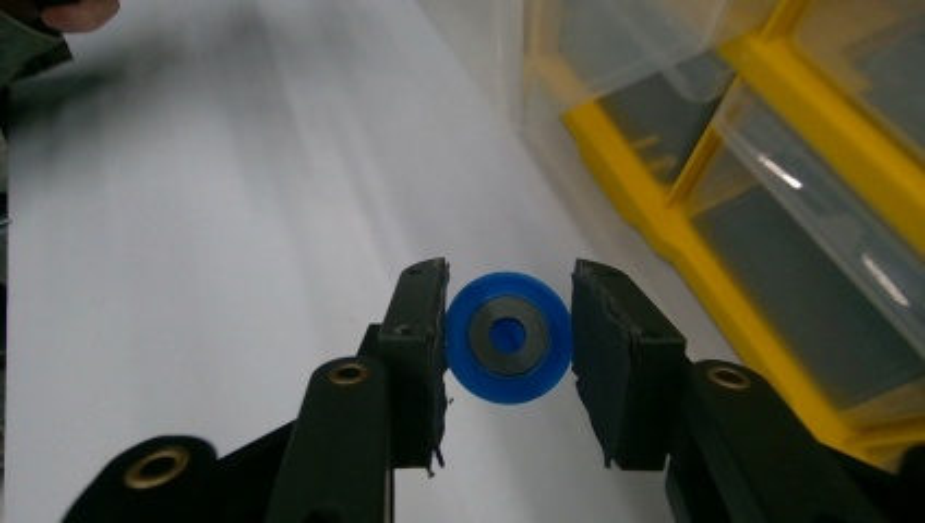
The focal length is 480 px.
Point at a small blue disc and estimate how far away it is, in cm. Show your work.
Pixel: (509, 321)
Edge pixels: (508, 273), (508, 402)
Apparent size = 402 - 273 = 129 px
Actual size ≈ 2.4 cm
Distance = focal length * actual size / apparent size = 480 * 2.4 / 129 = 8.9 cm
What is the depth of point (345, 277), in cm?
25.5
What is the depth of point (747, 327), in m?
0.207
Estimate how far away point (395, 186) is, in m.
0.280
